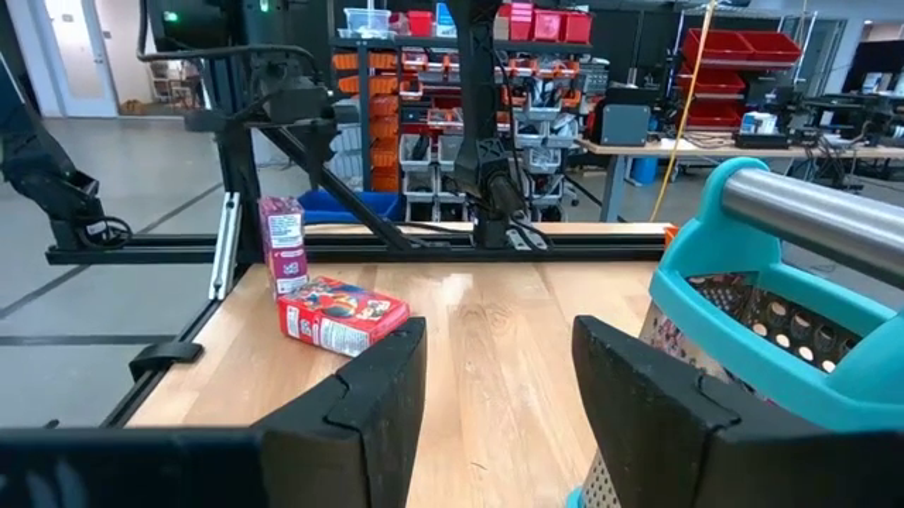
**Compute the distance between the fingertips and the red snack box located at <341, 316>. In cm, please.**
38.6 cm

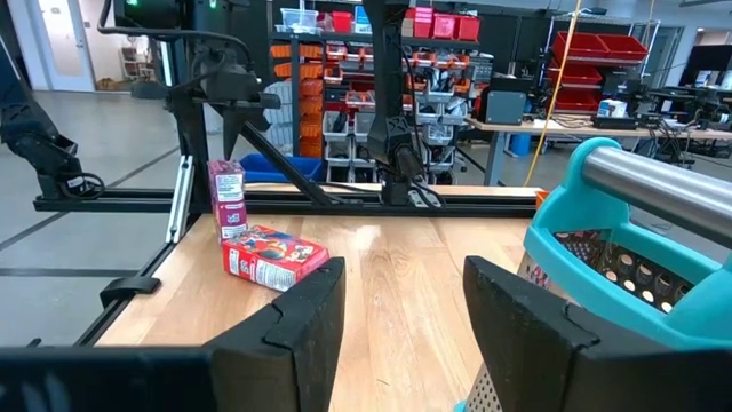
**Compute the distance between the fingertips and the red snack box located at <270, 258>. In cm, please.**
38.8 cm

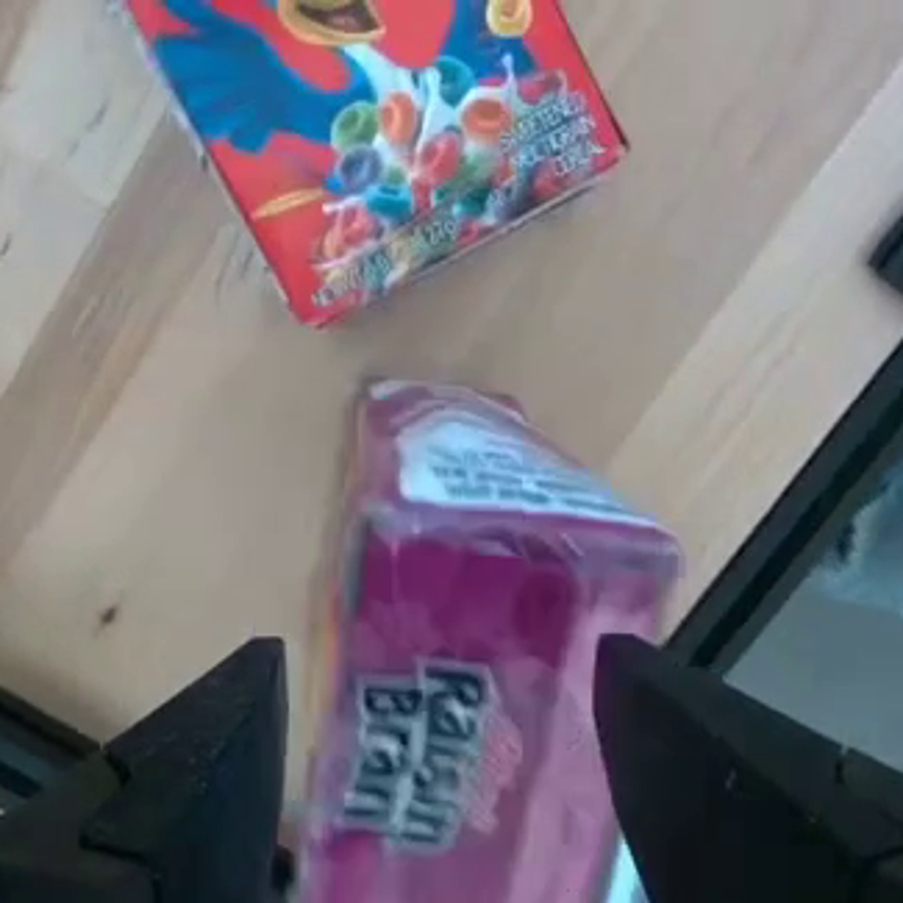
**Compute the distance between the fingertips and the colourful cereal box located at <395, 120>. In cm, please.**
11.5 cm

